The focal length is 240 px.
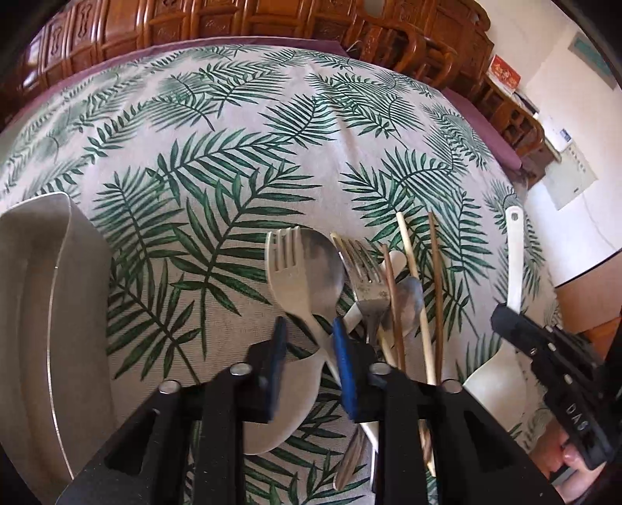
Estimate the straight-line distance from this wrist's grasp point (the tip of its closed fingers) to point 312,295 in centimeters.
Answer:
1.8

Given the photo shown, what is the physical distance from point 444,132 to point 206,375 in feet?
1.385

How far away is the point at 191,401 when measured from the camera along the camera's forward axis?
65 millimetres

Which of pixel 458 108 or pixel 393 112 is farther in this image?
pixel 458 108

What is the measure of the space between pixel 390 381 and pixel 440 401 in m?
0.019

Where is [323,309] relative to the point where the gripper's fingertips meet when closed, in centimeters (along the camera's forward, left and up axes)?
(0.5, -0.8, 0.9)

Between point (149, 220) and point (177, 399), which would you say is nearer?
point (177, 399)

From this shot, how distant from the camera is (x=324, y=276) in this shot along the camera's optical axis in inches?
5.37

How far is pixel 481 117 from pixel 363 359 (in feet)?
4.204

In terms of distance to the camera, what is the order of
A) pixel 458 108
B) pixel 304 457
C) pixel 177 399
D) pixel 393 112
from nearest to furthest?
pixel 177 399, pixel 304 457, pixel 393 112, pixel 458 108

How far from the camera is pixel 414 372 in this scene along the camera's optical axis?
0.448 ft

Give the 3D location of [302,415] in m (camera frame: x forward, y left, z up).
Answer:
(0.112, 0.004, -0.083)

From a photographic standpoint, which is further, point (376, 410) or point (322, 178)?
point (322, 178)

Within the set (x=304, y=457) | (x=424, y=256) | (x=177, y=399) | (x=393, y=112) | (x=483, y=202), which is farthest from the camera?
(x=393, y=112)

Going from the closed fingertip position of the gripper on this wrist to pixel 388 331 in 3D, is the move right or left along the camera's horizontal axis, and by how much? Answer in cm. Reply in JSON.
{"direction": "right", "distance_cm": 4.7}

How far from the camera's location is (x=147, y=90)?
19.2cm

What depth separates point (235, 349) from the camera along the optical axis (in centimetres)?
12.0

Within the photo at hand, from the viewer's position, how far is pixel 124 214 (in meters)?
0.130

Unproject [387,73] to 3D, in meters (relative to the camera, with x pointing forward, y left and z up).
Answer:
(0.360, -0.159, 0.398)

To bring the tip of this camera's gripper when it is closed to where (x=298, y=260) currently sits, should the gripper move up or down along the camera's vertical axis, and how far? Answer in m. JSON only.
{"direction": "up", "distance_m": 0.037}

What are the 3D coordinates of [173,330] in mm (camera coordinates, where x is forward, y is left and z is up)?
(115, 77, -37)

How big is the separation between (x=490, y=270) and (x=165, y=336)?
28.1 cm

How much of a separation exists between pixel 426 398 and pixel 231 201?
157mm

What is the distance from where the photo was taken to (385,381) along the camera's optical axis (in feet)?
0.234

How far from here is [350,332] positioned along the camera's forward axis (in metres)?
0.133

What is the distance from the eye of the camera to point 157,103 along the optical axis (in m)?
0.184

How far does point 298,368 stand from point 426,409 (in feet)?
0.249
